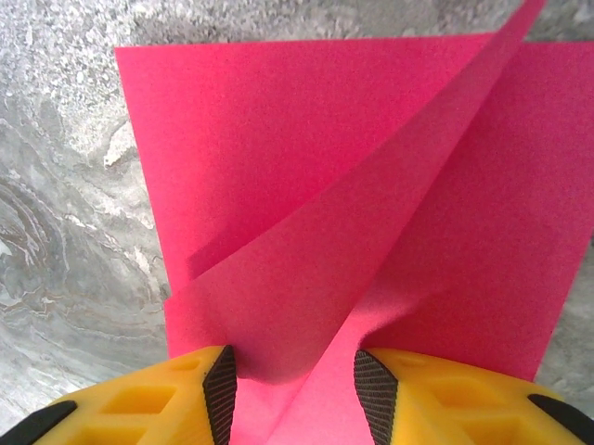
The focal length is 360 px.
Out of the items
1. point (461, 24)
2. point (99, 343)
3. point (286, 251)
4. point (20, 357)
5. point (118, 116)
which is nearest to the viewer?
point (461, 24)

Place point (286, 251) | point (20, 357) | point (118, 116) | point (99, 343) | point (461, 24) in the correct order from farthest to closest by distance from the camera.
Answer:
point (20, 357)
point (99, 343)
point (118, 116)
point (286, 251)
point (461, 24)

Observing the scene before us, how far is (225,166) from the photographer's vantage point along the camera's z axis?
83 mm

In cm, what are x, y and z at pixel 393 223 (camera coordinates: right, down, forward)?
(1.7, 0.0, 6.7)

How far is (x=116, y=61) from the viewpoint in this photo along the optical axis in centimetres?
8.8

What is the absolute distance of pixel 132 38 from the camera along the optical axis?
3.34 inches

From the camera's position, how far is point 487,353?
7.1 centimetres

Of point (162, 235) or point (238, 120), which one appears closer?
point (238, 120)

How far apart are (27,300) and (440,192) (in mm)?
203

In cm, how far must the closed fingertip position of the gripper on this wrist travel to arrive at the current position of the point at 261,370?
1.1

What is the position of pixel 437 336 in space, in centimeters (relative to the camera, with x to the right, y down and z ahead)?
(2.9, 2.3, 7.4)

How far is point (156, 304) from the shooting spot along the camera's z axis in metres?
0.126

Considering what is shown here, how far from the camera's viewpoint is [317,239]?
0.238 feet

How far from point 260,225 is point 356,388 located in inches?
1.84

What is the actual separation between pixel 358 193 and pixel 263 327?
1.65 inches

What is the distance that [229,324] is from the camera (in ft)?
0.297

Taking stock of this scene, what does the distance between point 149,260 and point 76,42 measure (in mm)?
65

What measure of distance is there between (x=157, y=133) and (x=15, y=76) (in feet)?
0.203

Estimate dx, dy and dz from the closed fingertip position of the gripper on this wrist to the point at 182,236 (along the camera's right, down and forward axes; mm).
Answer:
(-33, -32, 7)

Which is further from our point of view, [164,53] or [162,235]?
[162,235]

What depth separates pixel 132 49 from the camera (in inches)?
3.31

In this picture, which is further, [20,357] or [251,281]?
[20,357]

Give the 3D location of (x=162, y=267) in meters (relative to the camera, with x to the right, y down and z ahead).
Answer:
(-0.043, 0.014, 0.115)

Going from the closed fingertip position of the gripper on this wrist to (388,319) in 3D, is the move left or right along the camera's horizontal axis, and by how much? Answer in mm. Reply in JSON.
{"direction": "right", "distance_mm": 18}

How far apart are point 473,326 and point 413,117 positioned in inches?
1.65

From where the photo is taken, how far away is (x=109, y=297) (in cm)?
13.9

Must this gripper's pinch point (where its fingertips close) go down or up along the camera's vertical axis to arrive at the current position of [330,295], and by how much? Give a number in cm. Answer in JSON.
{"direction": "up", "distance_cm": 2.0}
